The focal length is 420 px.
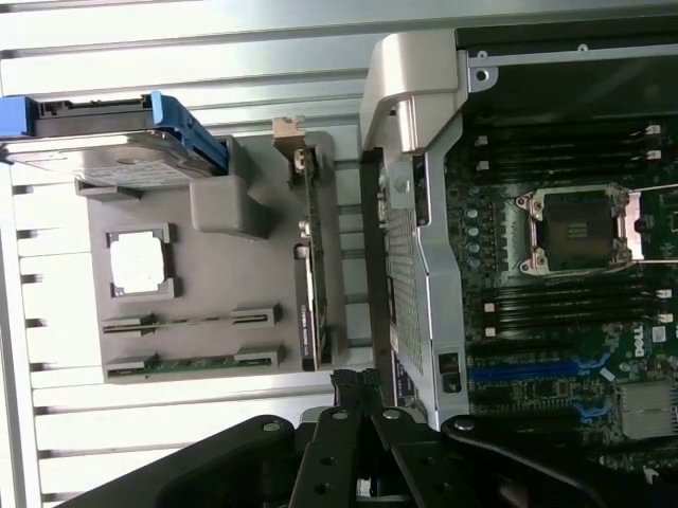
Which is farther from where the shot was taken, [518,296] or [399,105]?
[518,296]

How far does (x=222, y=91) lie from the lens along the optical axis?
1.211ft

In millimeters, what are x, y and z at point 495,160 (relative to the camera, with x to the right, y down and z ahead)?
(132, -83, 347)

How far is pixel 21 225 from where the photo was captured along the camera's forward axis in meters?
0.37

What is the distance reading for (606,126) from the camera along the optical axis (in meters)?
0.35

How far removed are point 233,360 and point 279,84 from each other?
0.24 metres

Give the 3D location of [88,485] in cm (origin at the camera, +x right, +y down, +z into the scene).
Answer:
(-22.7, 20.6, 37.5)

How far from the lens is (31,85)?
366 mm

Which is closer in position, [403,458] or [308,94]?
[403,458]

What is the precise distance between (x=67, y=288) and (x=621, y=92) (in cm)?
46.8

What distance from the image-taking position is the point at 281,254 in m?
0.36

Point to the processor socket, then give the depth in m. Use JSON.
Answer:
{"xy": [578, 229], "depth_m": 0.352}

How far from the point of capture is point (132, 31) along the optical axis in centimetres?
36.8

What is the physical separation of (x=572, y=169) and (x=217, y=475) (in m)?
0.37

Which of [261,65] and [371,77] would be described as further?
[261,65]

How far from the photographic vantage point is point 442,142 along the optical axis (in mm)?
217

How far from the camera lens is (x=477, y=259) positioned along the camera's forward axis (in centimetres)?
34.6

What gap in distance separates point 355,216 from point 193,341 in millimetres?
180
